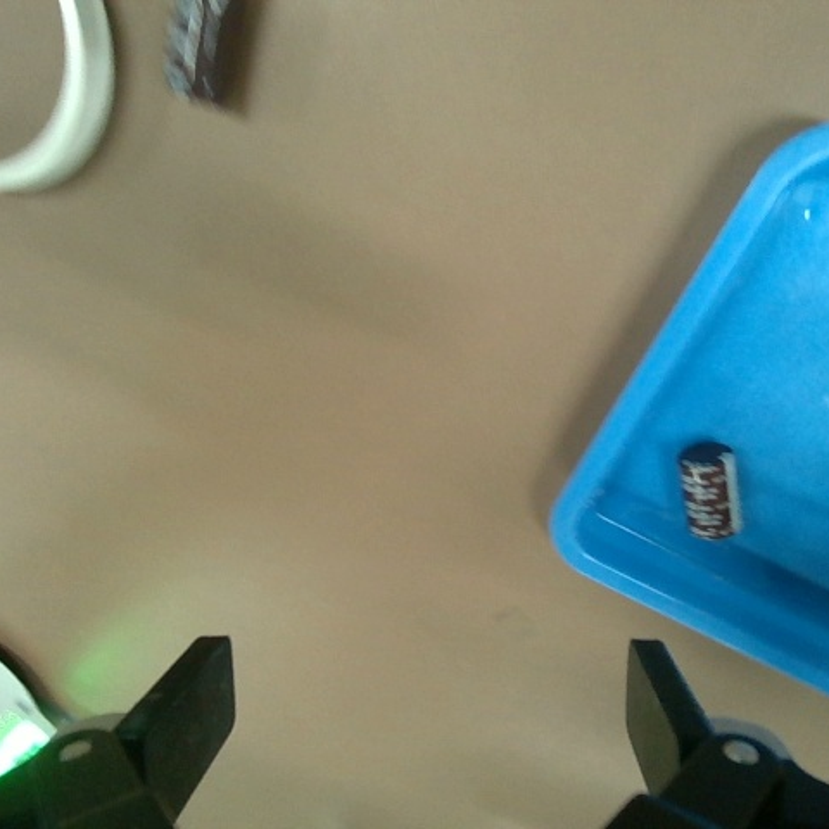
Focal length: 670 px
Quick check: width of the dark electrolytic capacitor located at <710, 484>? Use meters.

Around 0.027 meters, I'd say.

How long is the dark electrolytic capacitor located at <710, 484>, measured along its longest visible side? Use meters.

0.054 meters, roughly.

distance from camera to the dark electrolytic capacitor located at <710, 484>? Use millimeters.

The camera is 353 millimeters from the dark electrolytic capacitor located at <710, 484>.

